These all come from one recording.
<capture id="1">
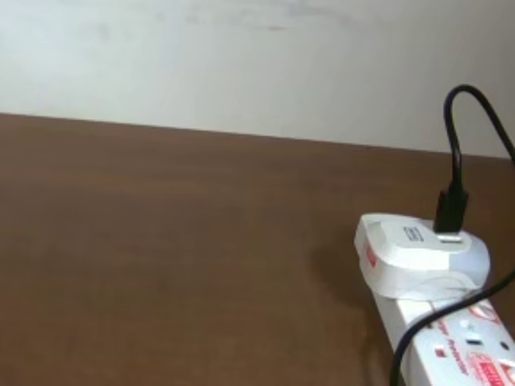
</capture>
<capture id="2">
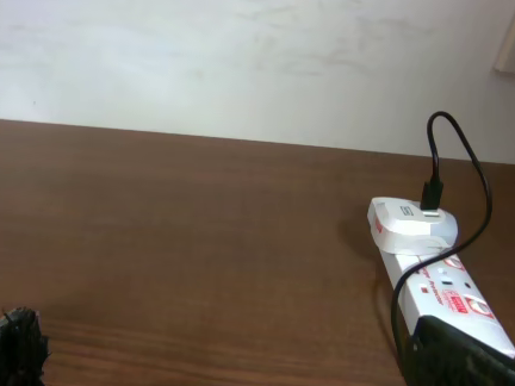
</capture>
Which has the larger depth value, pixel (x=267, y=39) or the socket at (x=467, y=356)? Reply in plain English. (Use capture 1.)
Looking at pixel (x=267, y=39) and the socket at (x=467, y=356), the one further back is pixel (x=267, y=39).
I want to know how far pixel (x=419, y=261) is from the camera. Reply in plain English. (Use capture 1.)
The camera depth at pixel (x=419, y=261) is 36.8cm.
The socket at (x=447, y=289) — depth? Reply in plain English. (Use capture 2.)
Measured from the camera, the socket at (x=447, y=289) is 33.0cm away.
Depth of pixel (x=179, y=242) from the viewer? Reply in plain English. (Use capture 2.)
Pixel (x=179, y=242) has a depth from the camera of 38.6cm.
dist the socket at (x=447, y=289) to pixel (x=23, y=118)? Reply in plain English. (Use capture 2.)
Straight-line distance, the socket at (x=447, y=289) to pixel (x=23, y=118): 64.3cm.
